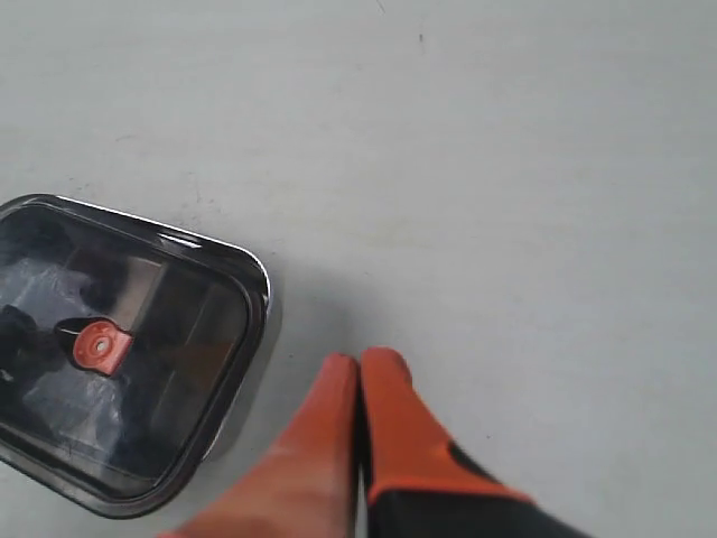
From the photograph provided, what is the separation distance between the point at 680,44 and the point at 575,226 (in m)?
0.182

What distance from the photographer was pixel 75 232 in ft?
1.306

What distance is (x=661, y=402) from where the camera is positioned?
1.146 feet

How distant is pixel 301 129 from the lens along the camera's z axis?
47.4 cm

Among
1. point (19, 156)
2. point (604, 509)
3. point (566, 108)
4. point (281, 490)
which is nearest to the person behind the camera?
point (281, 490)

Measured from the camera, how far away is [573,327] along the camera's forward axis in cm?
37.5

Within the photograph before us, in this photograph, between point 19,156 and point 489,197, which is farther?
point 19,156

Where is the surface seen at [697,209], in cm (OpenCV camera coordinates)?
(23.9, -2.7, 39.1)

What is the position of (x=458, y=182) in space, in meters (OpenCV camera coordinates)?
(0.079, -0.051, 0.430)

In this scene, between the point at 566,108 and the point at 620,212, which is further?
the point at 566,108

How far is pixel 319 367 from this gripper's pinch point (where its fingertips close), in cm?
28.0

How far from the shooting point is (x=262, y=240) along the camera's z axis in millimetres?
441

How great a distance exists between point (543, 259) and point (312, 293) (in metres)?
0.171

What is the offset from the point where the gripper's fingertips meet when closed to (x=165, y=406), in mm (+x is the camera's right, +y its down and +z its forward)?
(-120, 65, 224)

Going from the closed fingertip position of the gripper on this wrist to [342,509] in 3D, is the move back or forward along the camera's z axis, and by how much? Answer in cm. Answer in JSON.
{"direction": "back", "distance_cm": 5.4}

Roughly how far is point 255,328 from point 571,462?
0.707 ft

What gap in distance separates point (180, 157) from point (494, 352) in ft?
1.014

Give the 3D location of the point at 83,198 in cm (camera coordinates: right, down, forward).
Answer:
(-23.9, -4.2, 48.5)

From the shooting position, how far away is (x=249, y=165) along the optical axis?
1.541 feet

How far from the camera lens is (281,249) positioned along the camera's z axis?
435mm

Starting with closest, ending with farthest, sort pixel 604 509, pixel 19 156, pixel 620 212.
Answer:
pixel 604 509 → pixel 620 212 → pixel 19 156

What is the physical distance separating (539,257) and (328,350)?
0.165 metres

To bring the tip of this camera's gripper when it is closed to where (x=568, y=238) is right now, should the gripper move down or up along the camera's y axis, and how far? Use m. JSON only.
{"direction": "up", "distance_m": 0.040}

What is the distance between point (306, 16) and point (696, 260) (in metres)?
0.386

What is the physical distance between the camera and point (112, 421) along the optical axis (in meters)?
0.349

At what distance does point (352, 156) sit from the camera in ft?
1.494

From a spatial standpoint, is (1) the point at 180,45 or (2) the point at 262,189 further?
(1) the point at 180,45
